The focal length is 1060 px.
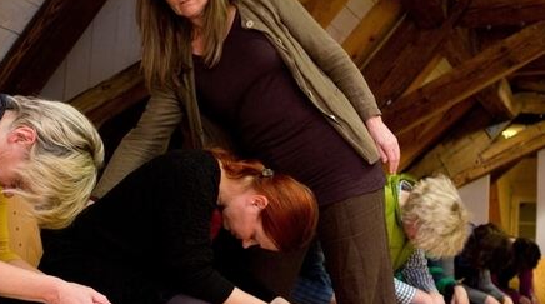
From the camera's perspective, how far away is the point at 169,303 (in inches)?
74.6

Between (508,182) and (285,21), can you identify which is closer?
(285,21)

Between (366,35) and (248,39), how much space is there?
398cm

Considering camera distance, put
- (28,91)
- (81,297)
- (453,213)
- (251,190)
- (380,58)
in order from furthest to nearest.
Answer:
(380,58) → (28,91) → (453,213) → (251,190) → (81,297)

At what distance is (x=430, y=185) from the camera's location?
2.98 meters

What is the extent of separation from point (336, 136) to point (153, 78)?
0.44m

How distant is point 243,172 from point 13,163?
0.54m

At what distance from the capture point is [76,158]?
1667 millimetres

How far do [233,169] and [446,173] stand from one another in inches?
266

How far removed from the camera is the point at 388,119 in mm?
6456

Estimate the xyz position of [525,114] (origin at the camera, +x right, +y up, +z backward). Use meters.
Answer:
(2.22, 0.33, -9.23)

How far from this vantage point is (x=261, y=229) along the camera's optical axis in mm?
2073

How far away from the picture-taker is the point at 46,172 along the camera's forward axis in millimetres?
1634

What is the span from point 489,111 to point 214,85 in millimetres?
6648

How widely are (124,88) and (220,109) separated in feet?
6.90

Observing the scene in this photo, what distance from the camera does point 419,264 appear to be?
10.9 feet

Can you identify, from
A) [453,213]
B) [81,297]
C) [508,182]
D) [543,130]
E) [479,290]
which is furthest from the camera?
[508,182]

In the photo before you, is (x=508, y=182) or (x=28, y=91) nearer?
(x=28, y=91)

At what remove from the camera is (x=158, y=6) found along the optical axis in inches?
90.0

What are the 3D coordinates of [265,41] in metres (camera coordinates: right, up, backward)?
(-0.01, 0.23, -2.21)

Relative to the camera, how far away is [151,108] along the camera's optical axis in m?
2.40

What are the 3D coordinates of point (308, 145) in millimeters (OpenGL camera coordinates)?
(75, 13, -2220)

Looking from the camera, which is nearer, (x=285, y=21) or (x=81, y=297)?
(x=81, y=297)
